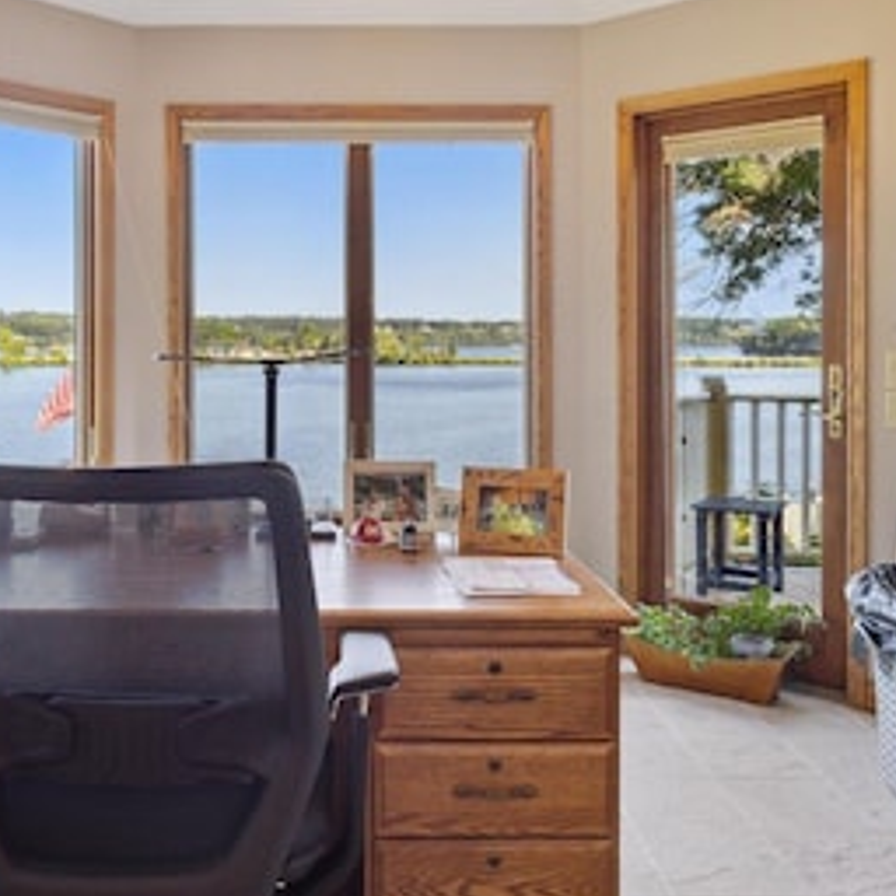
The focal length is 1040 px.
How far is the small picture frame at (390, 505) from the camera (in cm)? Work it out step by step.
Edges: (345, 500), (433, 500)
Physical size ≈ 19.1 cm
Apparent size = 433 - 345 = 88 px
Depth = focal length · physical size / apparent size = 1040 · 19.1 / 88 = 225.7 cm
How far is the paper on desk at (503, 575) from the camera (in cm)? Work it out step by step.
Edges: (445, 576), (572, 577)
Physical size ≈ 24.0 cm
Apparent size = √((572 - 445)² + (577 - 576)²) = 127 px
Depth = focal length · physical size / apparent size = 1040 · 24.0 / 127 = 196.5 cm
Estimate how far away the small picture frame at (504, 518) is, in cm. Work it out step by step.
Edges: (458, 514), (565, 514)
Physical size ≈ 22.4 cm
Apparent size = 565 - 458 = 107 px
Depth = focal length · physical size / apparent size = 1040 · 22.4 / 107 = 217.7 cm
